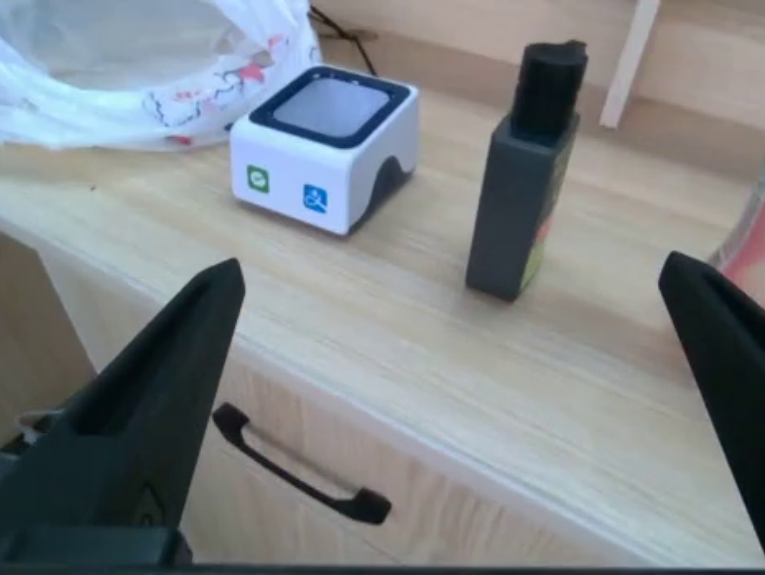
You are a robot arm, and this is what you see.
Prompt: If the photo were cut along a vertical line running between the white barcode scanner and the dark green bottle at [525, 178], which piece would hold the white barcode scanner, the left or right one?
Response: Left

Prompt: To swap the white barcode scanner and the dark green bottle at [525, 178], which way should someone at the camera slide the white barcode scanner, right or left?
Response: Right

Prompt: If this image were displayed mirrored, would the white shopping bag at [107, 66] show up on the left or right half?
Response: Right

